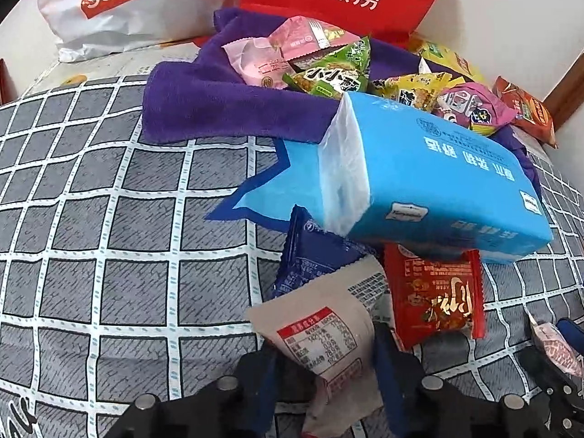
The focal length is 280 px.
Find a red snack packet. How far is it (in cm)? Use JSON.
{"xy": [433, 295], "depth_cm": 13.6}
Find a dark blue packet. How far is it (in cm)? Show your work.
Pixel: (314, 252)
Opposite edges: (294, 206), (324, 274)
Size in pixels = sqrt((324 - 294)**2 + (274 - 206)**2) = 74 px
Actual size ~ 3.6 cm
Depth = focal length * actual size / size in pixels = 280 * 3.6 / 74 = 13.6 cm
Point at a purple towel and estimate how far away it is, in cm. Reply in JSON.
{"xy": [197, 100], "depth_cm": 13.9}
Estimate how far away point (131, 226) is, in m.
0.124
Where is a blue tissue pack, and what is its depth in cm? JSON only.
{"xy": [405, 176], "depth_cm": 11.9}
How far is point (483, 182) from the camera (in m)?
0.139
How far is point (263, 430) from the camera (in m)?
0.067
